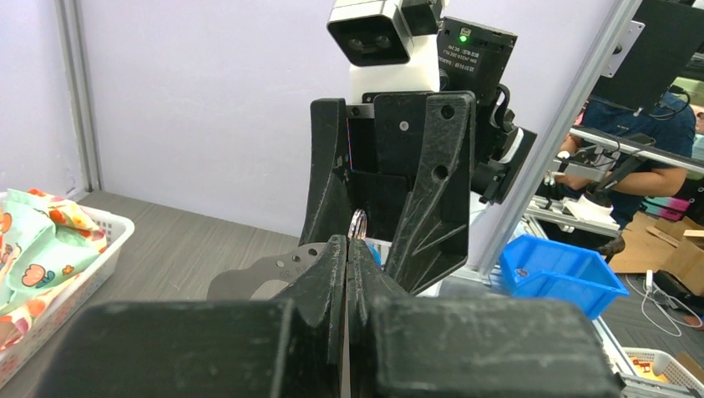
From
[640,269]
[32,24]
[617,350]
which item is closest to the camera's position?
[32,24]

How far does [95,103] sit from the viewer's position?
2.654 feet

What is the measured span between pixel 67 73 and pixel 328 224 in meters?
0.844

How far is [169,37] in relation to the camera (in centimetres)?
73.4

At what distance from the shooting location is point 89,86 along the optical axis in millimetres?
792

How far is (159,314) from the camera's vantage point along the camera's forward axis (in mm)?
34

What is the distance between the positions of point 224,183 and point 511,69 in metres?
0.684

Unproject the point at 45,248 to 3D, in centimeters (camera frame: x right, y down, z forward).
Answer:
(-45.1, 7.2, 52.4)

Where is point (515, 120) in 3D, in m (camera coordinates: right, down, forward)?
(0.343, -0.165, 0.754)

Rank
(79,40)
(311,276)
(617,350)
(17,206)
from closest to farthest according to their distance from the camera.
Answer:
(311,276)
(17,206)
(79,40)
(617,350)

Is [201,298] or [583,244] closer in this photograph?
[201,298]

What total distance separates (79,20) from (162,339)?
37.67 inches

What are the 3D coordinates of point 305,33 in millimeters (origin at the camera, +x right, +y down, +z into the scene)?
(-92, -326, 711)

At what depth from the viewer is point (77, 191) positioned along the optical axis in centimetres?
86.6

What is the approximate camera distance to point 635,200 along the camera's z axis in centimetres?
131.9

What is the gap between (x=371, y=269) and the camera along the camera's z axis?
4.10 inches

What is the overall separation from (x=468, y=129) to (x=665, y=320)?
3050 millimetres

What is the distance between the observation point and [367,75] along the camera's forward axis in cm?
23.2

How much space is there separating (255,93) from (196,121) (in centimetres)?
15.6

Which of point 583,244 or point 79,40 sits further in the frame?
point 583,244

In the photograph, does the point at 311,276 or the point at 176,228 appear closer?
the point at 311,276

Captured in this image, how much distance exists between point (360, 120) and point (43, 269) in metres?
0.542

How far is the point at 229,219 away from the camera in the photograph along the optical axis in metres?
0.918
